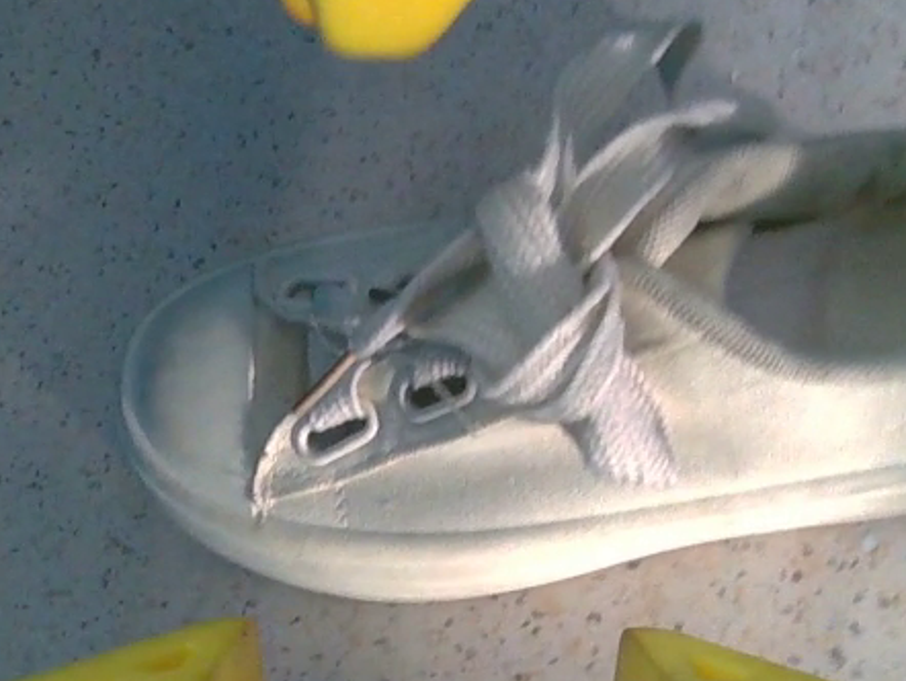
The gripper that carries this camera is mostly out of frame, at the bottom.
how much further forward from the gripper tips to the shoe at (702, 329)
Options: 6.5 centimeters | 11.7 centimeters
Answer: 6.5 centimeters
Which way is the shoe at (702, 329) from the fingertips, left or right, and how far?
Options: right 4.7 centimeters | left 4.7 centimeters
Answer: right 4.7 centimeters
